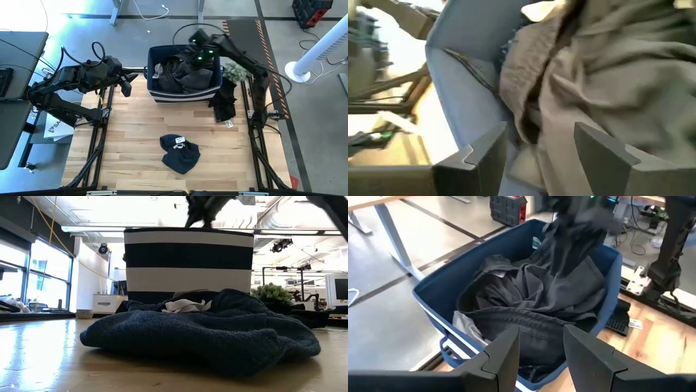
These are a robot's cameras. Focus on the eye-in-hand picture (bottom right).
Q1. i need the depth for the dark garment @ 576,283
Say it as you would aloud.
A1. thirty-six centimetres

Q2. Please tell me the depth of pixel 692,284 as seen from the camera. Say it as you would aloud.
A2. two hundred seven centimetres

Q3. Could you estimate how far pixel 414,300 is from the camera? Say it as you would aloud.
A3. one hundred seventy-one centimetres

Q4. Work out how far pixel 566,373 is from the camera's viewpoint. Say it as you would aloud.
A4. fifty-one centimetres

